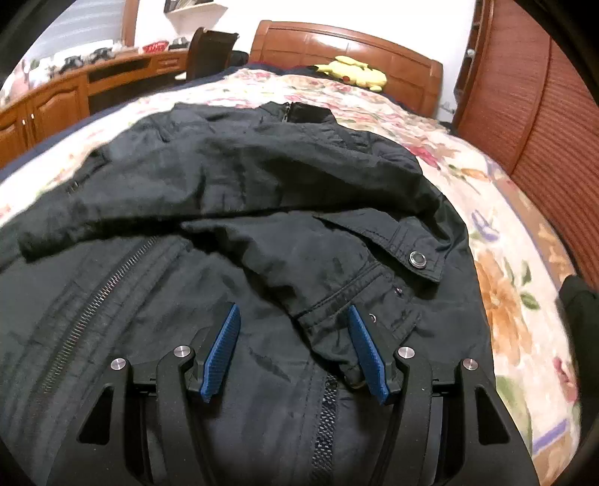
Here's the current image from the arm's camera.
How much farther point (269,252) is than point (207,422) from the camera: 53 mm.
The estimated depth of point (285,161) from the camera is 167 mm.
The camera sees point (422,114) at a depth of 1251 mm.
For point (285,337) versus point (217,375), the deeper object is point (285,337).
From where the picture was taken, point (394,371) is about 66 mm away.
